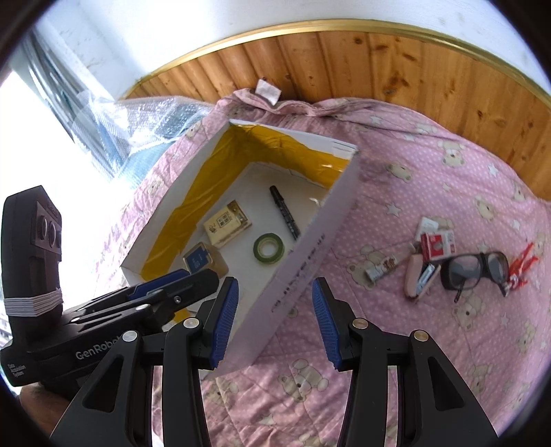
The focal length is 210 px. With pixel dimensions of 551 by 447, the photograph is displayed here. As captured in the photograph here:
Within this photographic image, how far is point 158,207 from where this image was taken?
0.296 meters

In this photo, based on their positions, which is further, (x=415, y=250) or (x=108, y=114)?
(x=108, y=114)

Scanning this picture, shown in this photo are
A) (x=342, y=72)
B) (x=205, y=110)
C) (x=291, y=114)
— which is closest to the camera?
(x=342, y=72)

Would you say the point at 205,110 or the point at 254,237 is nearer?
the point at 254,237

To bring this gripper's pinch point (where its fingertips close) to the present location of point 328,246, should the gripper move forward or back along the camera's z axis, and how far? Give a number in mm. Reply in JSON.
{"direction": "forward", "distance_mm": 155}

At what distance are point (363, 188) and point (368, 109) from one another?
0.171m

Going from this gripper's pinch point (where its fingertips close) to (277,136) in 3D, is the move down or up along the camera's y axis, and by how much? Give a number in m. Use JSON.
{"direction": "up", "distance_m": 0.171}

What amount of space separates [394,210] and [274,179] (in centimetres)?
21.7

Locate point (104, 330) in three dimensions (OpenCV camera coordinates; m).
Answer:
(-0.074, 0.045, 0.062)

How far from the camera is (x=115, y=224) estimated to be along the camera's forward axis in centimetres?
51.3

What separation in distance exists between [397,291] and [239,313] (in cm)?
23.4

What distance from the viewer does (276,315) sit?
24.0cm

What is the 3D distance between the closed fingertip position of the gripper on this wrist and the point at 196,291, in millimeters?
54

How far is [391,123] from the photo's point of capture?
319 mm

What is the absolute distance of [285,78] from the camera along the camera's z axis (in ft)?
1.306

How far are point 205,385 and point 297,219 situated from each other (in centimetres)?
32.0

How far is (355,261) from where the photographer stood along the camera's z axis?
0.286m

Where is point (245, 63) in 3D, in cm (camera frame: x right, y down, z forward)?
(-6.7, -39.7, 39.6)

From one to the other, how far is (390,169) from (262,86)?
0.328 m

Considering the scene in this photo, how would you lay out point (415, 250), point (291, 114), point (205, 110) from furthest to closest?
point (205, 110), point (291, 114), point (415, 250)

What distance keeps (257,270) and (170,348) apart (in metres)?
0.268

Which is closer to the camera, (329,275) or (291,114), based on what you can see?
(329,275)

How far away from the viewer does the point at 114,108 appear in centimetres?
59.1

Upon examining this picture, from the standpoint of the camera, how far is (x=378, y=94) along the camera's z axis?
31.3cm

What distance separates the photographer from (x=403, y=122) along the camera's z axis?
0.301m

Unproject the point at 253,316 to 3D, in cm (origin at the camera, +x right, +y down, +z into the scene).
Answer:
(-1.8, 8.3, 18.6)

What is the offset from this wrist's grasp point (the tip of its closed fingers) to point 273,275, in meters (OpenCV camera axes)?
(0.000, 0.006, 0.055)
